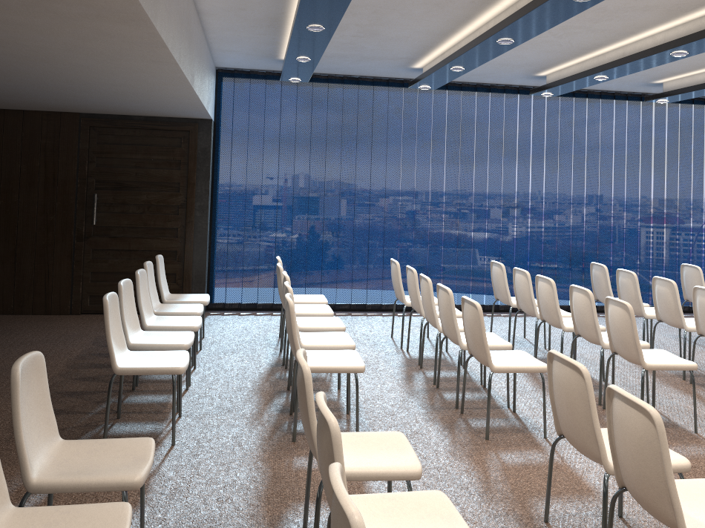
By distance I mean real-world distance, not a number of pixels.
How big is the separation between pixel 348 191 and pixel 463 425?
4.41 meters

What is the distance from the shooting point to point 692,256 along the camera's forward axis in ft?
31.0

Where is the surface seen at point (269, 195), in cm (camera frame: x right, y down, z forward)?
(-108, -89, 845)

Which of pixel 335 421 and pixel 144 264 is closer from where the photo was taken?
pixel 335 421

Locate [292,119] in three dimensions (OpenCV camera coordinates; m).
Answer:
(-0.80, -1.90, 8.38)

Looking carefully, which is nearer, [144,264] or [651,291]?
[144,264]

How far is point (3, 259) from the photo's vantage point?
7836 millimetres

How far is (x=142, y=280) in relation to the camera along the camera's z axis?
5656 mm

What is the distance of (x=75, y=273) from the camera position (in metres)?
7.99

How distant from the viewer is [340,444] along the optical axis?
220 cm

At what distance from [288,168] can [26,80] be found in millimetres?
3694

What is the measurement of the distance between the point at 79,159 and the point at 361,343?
4080 millimetres

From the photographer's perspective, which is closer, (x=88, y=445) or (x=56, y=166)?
(x=88, y=445)

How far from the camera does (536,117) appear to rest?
8.86 m

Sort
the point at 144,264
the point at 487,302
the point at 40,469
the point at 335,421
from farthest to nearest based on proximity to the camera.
the point at 487,302 > the point at 144,264 > the point at 40,469 > the point at 335,421

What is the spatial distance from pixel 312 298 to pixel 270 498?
3557mm

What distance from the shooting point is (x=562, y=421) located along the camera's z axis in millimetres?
3214

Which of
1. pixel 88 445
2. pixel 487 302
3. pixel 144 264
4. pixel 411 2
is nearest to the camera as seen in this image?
pixel 88 445

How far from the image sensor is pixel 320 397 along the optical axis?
240 centimetres

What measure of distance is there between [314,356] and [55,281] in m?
4.66

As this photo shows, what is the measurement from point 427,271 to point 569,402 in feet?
19.1

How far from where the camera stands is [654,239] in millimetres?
9327

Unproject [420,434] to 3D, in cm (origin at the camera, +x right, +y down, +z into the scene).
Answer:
(46, 113, 461)
